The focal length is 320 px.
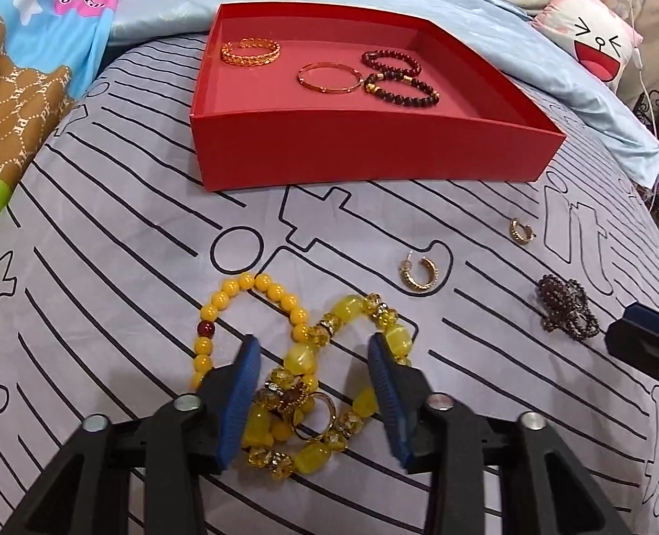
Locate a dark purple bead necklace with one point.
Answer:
(569, 305)

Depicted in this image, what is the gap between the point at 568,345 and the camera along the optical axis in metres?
0.147

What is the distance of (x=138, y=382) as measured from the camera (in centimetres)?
10.8

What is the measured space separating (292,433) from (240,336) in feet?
0.146

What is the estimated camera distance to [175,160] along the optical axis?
172 mm

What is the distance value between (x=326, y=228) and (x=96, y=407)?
5.41 inches

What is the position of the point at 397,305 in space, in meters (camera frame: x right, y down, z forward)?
(0.031, 0.018, 0.145)

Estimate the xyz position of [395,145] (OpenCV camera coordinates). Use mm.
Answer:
(35, -64, 158)

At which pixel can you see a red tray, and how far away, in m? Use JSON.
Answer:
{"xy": [364, 164], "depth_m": 0.167}

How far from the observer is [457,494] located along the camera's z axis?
4.8 cm

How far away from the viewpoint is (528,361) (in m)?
0.140

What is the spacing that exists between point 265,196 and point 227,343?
0.265 feet

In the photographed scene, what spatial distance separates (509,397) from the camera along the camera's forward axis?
0.129m

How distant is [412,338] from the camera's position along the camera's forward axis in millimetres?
139

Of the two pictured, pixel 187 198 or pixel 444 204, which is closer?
pixel 187 198

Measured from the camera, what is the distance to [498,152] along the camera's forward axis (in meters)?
0.175

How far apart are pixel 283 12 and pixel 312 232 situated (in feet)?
0.879

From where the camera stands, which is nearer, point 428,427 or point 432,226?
point 428,427

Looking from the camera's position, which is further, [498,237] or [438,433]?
[498,237]
